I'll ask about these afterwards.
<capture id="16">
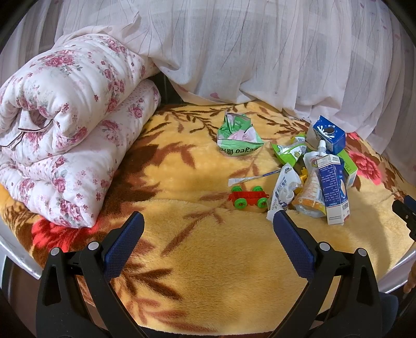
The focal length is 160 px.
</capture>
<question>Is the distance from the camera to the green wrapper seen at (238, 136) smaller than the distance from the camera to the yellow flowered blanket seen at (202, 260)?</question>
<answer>no</answer>
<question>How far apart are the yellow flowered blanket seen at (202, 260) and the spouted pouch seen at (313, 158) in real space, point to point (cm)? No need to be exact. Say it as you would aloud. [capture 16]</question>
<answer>twenty-six centimetres</answer>
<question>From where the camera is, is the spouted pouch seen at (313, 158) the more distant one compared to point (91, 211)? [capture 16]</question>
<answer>yes</answer>
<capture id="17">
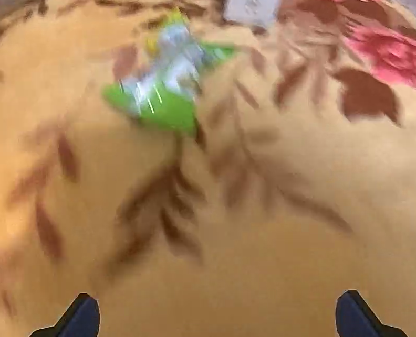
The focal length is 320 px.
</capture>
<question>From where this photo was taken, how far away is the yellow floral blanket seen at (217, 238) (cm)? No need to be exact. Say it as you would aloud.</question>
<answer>twenty centimetres</answer>
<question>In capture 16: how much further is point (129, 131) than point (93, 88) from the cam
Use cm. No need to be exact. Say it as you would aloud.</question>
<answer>sixteen centimetres</answer>
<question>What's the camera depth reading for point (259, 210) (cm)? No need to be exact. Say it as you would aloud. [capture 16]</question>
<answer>twenty-six centimetres</answer>
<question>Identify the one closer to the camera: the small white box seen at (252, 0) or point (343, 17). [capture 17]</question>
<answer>the small white box seen at (252, 0)</answer>
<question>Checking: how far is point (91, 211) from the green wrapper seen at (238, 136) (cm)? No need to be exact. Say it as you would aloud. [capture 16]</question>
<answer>twenty-nine centimetres</answer>
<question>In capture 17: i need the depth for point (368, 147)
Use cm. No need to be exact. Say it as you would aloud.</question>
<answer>twenty-seven centimetres</answer>
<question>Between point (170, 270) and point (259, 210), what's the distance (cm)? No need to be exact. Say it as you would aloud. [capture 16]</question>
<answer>seventeen centimetres</answer>
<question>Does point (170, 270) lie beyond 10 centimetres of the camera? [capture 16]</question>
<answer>yes</answer>
